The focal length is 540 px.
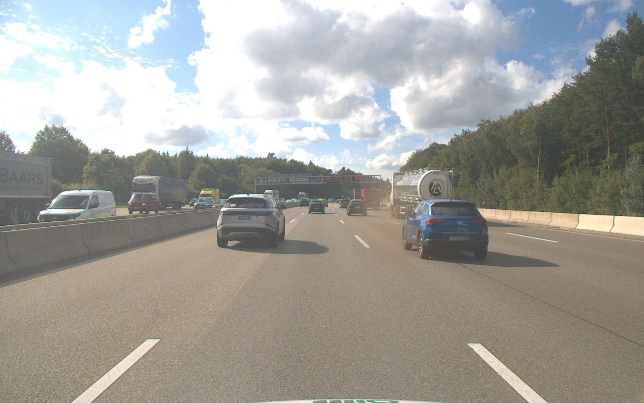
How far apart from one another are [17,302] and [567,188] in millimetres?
66356

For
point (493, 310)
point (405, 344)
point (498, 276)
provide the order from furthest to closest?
point (498, 276) → point (493, 310) → point (405, 344)

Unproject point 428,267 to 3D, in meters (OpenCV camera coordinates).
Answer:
(2.35, 1.53, 12.53)

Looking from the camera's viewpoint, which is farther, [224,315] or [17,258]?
[17,258]

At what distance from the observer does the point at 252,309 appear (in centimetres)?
758

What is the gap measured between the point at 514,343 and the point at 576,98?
3151 inches

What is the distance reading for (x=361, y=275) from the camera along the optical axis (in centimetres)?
1113

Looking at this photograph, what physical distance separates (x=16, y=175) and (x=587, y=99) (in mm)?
63100

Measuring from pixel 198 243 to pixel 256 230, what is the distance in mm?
4087

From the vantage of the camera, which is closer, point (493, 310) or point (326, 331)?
point (326, 331)

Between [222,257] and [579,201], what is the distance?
188 feet

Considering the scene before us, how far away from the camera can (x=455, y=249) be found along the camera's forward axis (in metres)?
12.7

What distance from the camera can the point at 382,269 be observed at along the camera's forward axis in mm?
12140

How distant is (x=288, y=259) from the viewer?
14.0 metres

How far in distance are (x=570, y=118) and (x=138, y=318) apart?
68744 mm

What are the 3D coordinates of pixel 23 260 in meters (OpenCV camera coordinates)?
(-6.33, 1.23, 11.29)

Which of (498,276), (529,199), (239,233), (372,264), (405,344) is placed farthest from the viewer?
(529,199)

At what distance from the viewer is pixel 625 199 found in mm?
49645

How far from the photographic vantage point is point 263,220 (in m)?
15.2

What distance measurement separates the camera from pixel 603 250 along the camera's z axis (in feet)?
56.9

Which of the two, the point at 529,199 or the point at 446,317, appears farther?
the point at 529,199

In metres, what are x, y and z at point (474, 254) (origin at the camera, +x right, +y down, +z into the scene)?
(3.51, 1.27, 12.93)

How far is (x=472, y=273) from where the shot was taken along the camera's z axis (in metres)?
11.7
